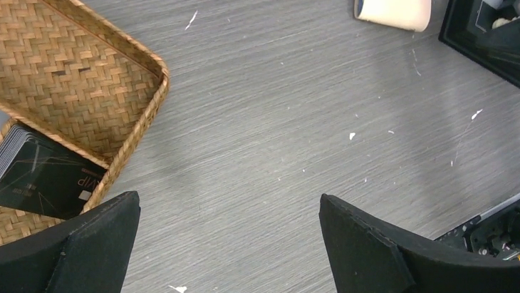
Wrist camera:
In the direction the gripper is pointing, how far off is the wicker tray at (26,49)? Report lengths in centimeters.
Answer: I'd say 17.9 cm.
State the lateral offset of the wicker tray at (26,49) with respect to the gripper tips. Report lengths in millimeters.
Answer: 189 mm to the left, approximately.
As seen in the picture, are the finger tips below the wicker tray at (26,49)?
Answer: Yes.
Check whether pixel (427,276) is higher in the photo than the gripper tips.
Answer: No.
